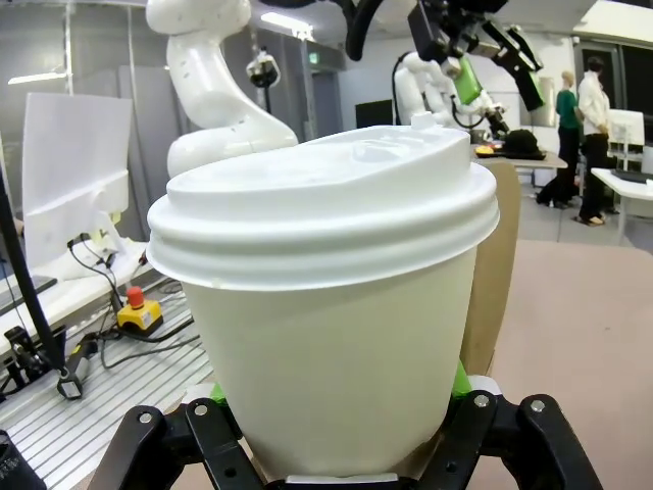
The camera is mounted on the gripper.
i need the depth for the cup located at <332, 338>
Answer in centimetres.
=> 6.7
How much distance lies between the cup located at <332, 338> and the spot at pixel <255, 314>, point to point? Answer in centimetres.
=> 1.5
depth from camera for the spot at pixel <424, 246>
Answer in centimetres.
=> 6.3
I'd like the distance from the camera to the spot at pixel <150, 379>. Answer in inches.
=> 23.7
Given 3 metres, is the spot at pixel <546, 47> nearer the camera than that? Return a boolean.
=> False
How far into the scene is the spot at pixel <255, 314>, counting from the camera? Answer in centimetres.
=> 6.7
